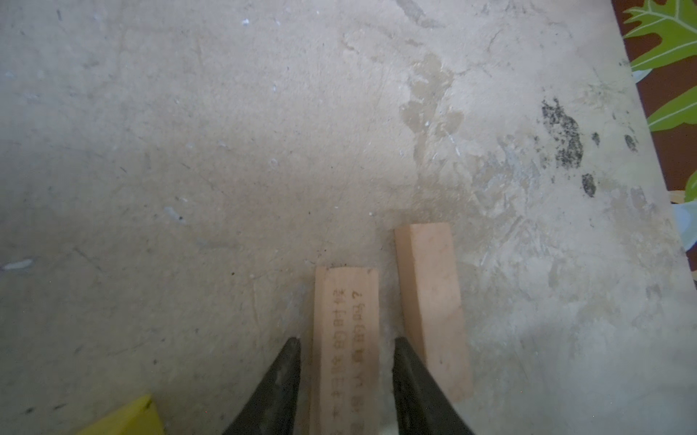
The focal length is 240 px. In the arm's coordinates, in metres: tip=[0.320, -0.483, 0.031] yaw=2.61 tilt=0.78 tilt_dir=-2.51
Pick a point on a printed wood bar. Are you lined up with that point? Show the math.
Printed wood bar: pixel (347, 301)
Where the gripper would land if lowered vertically: (345, 356)
Error right in the image ~ 0.001 m
Error up in the image ~ 0.019 m
Image right, in the arm's axes = (cos(yaw), sin(yaw)) = (cos(2.61), sin(2.61)) = (-0.862, 0.507)
Image up, in the arm's axes = (-sin(yaw), cos(yaw)) = (-0.507, -0.862)
Move = error right * image right + error up * image up = 0.001 * (-0.862, 0.507) + 0.019 * (-0.507, -0.862) = (-0.010, -0.016) m
Goal = tip + move = (0.320, -0.483) + (-0.010, -0.016) = (0.310, -0.499) m
Distance to move = sqrt((-0.010)**2 + (-0.016)**2) = 0.019 m
Lined up (within 0.02 m)? 0.019 < 0.02, so yes
